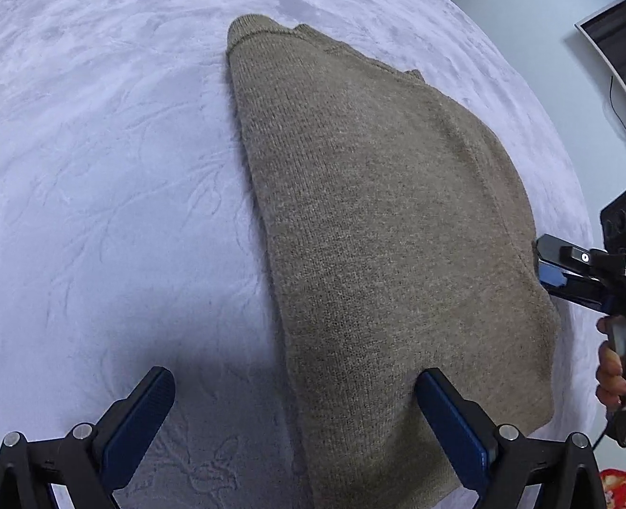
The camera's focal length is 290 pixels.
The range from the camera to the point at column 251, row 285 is 12.1 cm.
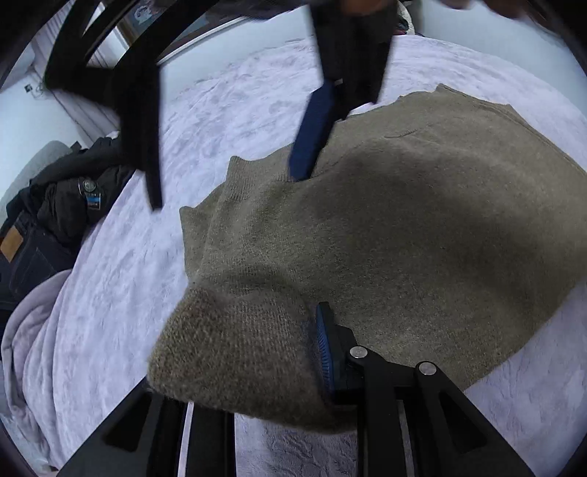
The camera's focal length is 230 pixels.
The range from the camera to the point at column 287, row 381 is 7.3 cm.
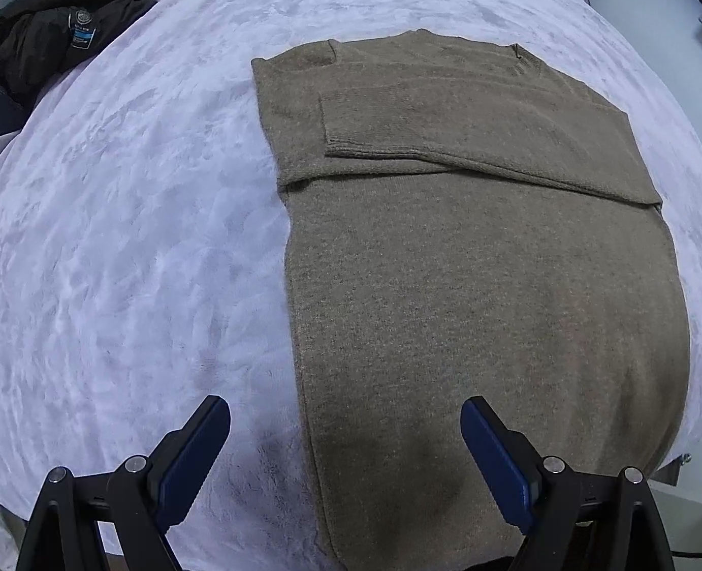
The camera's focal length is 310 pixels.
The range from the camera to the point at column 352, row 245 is 20.9 cm.
